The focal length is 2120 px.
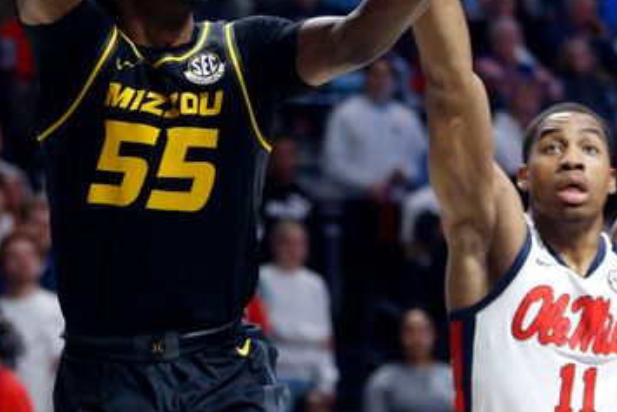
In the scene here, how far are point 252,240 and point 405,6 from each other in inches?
31.5

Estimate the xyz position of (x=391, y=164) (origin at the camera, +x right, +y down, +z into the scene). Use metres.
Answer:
(0.54, -0.27, 13.82)

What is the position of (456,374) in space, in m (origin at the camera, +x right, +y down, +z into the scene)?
(0.44, 0.50, 6.25)

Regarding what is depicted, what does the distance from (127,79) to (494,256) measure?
49.4 inches

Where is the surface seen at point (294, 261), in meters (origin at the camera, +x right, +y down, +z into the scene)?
(-0.08, 0.32, 12.05)

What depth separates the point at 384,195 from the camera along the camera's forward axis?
13430mm

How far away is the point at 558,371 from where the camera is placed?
606cm

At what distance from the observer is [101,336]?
562 cm

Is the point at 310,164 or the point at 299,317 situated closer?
the point at 299,317

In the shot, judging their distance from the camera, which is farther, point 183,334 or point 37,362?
point 37,362

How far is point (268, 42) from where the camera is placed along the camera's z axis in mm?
5758

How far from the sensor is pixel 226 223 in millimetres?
5620

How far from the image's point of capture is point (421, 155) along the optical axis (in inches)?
547

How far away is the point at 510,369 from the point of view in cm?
609

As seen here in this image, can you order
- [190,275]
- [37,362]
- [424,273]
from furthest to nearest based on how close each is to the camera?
[424,273] > [37,362] > [190,275]

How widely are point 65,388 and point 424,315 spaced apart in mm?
6379

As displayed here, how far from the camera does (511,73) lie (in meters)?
15.2

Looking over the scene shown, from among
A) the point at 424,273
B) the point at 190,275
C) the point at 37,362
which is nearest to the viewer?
the point at 190,275

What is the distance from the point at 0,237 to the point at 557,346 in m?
6.29

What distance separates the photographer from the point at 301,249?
39.6 feet

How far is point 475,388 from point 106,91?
4.61ft

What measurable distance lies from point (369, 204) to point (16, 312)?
3.26m
